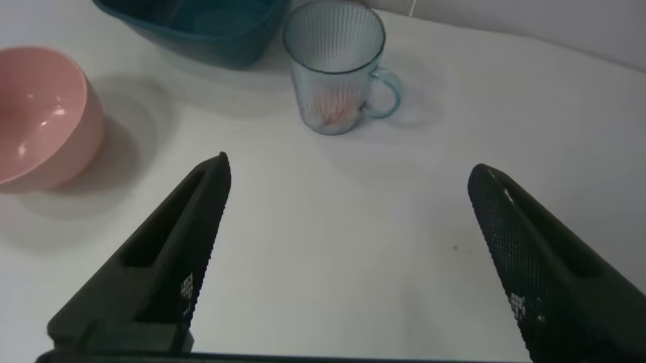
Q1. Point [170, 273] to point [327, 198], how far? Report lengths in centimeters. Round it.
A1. 26 cm.

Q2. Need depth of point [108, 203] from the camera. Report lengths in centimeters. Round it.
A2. 33 cm.

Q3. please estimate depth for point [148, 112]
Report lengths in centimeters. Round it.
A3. 37 cm.

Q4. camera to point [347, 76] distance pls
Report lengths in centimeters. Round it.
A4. 27 cm.

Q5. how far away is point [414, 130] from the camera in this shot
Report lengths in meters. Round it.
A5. 0.37 m.

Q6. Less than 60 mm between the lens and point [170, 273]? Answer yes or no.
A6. No.

